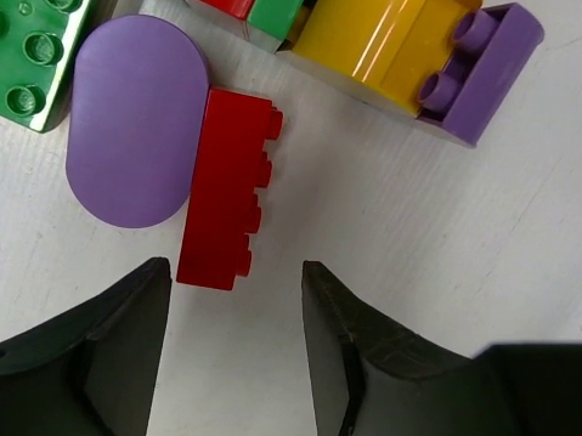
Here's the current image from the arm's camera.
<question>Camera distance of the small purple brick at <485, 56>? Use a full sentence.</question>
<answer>The distance from the camera to the small purple brick at <485, 56> is 11.1cm.</answer>
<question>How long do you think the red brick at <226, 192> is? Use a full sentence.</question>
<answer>Tip to tip, the red brick at <226, 192> measures about 6.3cm.</answer>
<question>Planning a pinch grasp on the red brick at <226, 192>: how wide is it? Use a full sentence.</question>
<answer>The estimated width of the red brick at <226, 192> is 2.1cm.</answer>
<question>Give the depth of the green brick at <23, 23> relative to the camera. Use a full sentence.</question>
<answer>The depth at the green brick at <23, 23> is 13.3cm.</answer>
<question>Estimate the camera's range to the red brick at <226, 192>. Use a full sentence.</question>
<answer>From the lens, the red brick at <226, 192> is about 15.0cm away.</answer>
